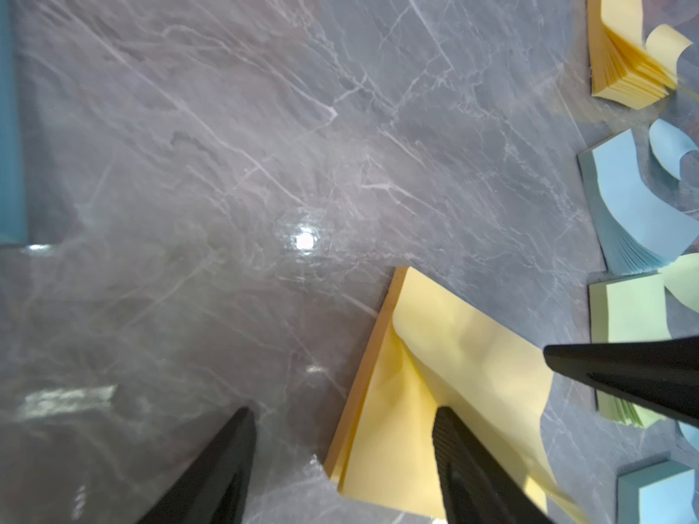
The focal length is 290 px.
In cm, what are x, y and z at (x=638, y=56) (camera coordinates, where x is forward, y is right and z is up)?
(16.9, 16.6, 11.1)

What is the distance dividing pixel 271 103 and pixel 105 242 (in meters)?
0.067

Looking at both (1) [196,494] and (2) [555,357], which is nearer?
(1) [196,494]

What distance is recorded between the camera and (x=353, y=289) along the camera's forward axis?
0.379 ft

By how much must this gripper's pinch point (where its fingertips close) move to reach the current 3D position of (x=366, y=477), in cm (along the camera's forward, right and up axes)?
(0.7, 0.7, -2.1)

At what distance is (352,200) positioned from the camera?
11.6 centimetres

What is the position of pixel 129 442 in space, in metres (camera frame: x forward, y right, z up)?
(0.084, -0.064, -0.049)

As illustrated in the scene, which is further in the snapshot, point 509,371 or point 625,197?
point 625,197

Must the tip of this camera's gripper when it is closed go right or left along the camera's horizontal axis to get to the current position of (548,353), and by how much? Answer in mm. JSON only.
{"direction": "right", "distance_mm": 78}

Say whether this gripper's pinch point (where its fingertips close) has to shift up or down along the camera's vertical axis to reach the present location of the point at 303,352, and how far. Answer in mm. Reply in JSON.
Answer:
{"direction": "up", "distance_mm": 18}

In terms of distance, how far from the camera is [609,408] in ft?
0.586

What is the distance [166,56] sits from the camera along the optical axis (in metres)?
0.090

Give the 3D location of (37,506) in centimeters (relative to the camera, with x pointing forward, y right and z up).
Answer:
(7.6, -8.1, -6.0)

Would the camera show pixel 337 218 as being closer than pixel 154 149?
No

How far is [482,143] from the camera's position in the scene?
0.484 feet

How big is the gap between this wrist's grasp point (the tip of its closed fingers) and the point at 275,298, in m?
0.045

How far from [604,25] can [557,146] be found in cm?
8.3

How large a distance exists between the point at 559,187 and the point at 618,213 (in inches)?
1.69

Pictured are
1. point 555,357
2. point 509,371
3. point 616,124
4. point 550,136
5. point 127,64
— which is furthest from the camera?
point 616,124

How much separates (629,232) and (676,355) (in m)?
0.122

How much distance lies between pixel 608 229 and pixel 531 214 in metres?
0.064

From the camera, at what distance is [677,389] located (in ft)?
0.330

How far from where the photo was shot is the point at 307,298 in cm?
10.8

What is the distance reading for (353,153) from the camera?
0.117m

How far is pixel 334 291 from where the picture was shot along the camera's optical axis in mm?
112

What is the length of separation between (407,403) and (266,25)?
139mm

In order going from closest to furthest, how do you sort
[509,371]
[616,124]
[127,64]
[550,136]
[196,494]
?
[196,494] → [127,64] → [509,371] → [550,136] → [616,124]
